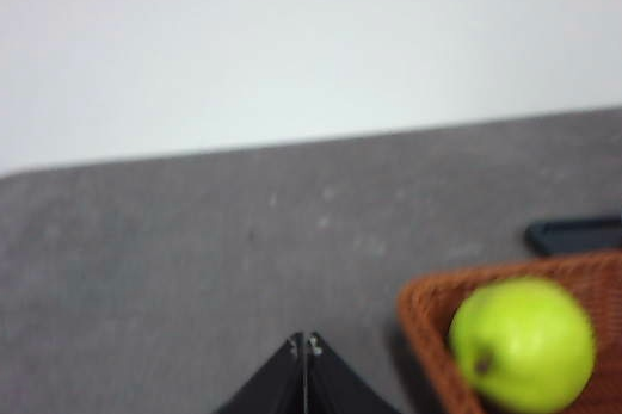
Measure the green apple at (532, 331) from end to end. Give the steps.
True size ~ 7.5 cm
Edges: (483, 397), (564, 290)
Size in the image = sqrt((564 - 483)**2 + (397 - 290)**2) = 134 px
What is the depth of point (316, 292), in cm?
44.9
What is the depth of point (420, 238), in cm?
51.7
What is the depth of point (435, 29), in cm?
74.1
